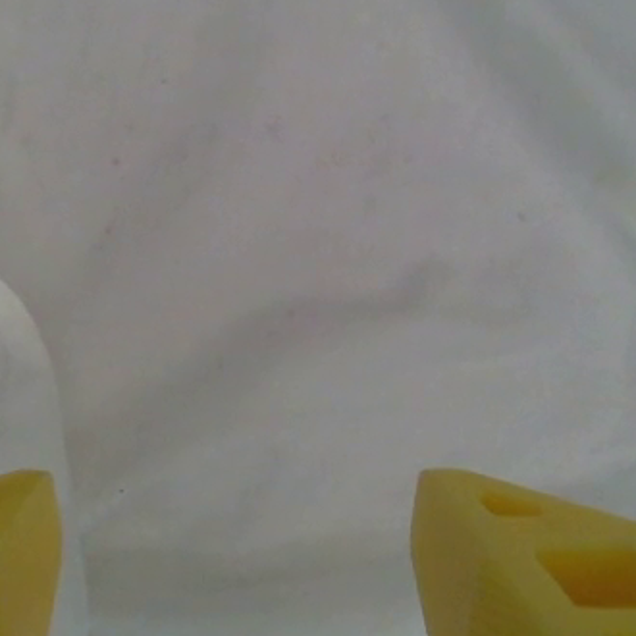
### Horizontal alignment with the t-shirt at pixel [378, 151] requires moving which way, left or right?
right

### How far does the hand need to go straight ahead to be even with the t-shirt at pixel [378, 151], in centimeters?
13

